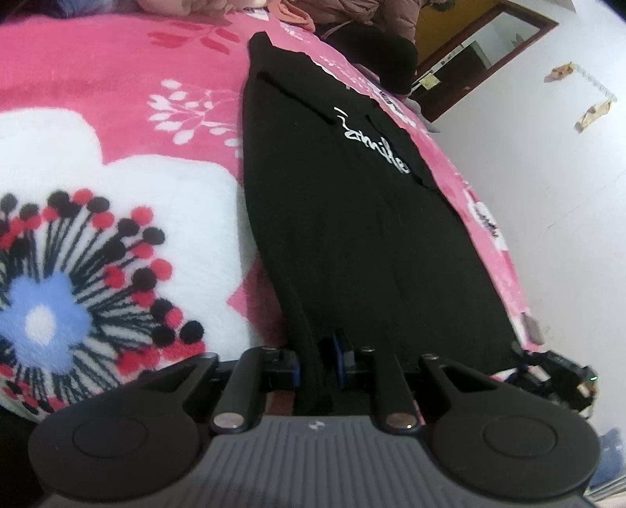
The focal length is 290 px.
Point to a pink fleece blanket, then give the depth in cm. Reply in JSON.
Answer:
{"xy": [117, 117], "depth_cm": 13.1}

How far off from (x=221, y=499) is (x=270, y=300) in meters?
0.117

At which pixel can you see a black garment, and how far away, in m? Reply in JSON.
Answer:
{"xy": [352, 235], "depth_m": 0.222}

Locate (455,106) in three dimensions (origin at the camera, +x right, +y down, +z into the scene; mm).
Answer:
(1053, -1213, 1759)

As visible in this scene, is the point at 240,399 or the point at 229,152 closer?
the point at 240,399

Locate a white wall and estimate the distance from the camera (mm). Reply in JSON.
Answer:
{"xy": [548, 195], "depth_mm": 1180}

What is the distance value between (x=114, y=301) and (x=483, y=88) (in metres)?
2.360

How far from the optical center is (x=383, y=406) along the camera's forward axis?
6.3 cm

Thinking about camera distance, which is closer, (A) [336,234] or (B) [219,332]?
(B) [219,332]

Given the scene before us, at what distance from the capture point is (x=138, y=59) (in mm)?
168

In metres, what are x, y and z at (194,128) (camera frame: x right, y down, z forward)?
(-0.082, -0.096, 0.172)

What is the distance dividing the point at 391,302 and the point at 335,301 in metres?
0.059

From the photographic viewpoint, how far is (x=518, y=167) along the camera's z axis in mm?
1334

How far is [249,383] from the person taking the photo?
7.5 centimetres

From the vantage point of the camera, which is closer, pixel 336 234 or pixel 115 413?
pixel 115 413

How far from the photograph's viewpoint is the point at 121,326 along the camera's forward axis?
0.097 m

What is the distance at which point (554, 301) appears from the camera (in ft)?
3.592

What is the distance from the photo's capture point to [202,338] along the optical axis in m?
0.118

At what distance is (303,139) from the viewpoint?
258mm
